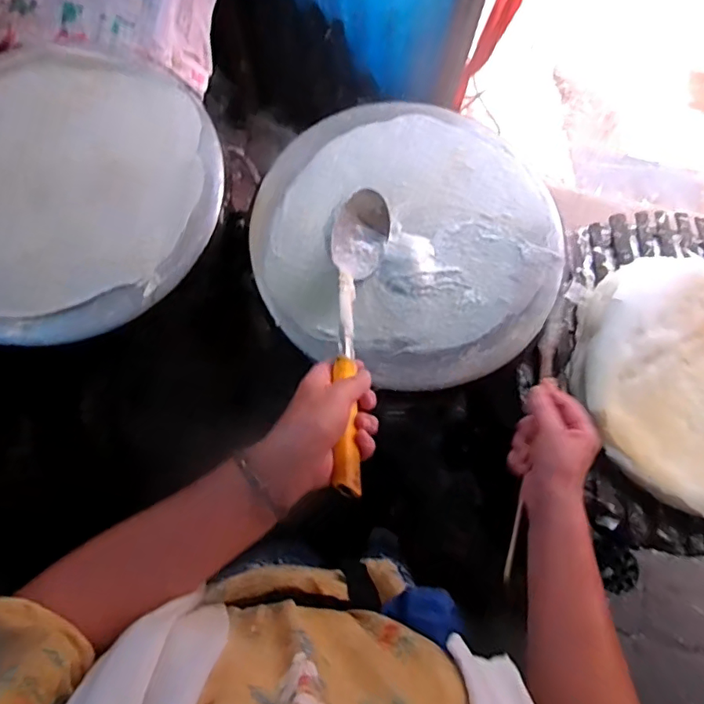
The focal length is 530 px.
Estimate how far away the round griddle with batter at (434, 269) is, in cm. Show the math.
Endpoints: (248, 245), (563, 245)
Real span ≈ 38.1 cm
Span in pixels = 563 − 248 = 315 px
Depth = focal length × real span / span in pixels = 530 × 38.1 / 315 = 64.1 cm
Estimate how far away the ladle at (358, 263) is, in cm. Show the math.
Endpoints: (359, 189), (359, 496)
Real span ≈ 29.3 cm
Span in pixels = 496 − 189 = 307 px
Depth = focal length × real span / span in pixels = 530 × 29.3 / 307 = 50.6 cm
